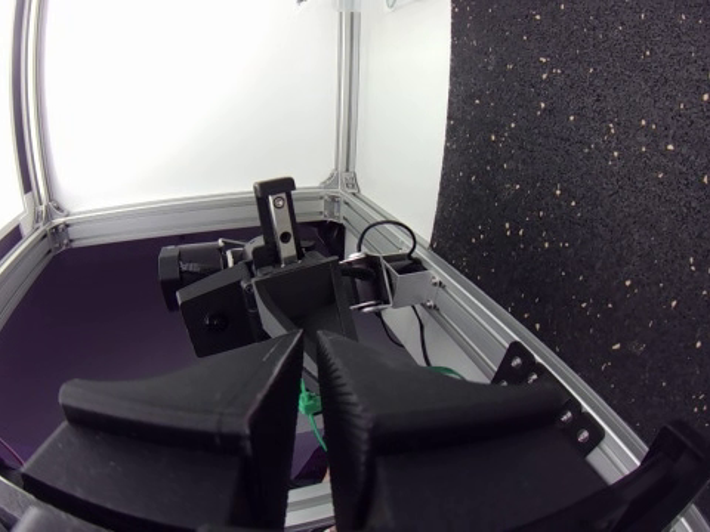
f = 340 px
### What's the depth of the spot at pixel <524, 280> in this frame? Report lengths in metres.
0.35 m

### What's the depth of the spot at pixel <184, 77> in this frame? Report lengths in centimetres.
57 cm

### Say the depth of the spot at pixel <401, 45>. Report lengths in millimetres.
504 mm

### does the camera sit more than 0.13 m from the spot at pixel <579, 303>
yes

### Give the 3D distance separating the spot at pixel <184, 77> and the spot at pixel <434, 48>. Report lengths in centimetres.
51 cm

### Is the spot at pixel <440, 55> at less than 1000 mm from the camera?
yes

